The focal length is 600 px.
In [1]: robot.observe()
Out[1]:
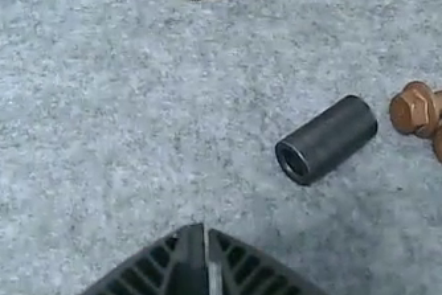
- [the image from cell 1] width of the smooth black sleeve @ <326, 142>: 1.8 cm
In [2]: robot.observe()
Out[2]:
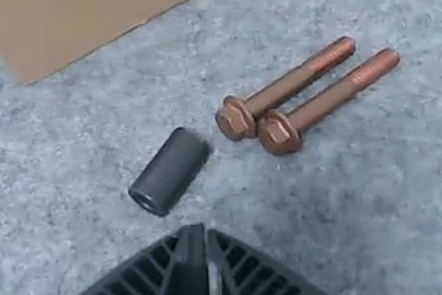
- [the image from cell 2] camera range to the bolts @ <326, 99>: 25.4 cm
